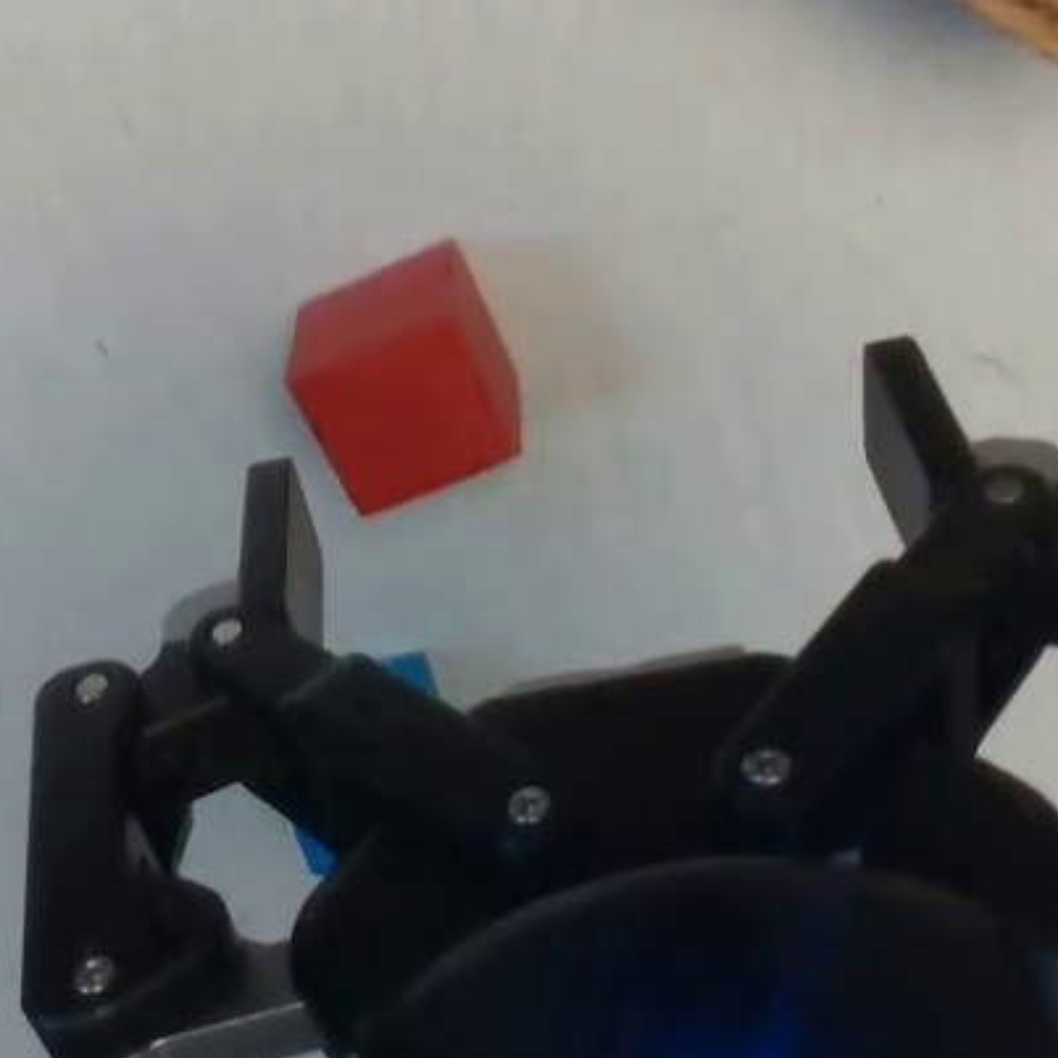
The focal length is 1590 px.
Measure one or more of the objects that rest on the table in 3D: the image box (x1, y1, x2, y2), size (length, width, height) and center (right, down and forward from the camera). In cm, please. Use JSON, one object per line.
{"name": "red cube", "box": [287, 242, 521, 516], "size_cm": [5.2, 4.9, 5.0], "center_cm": [-3.3, -4.5, 45.0]}

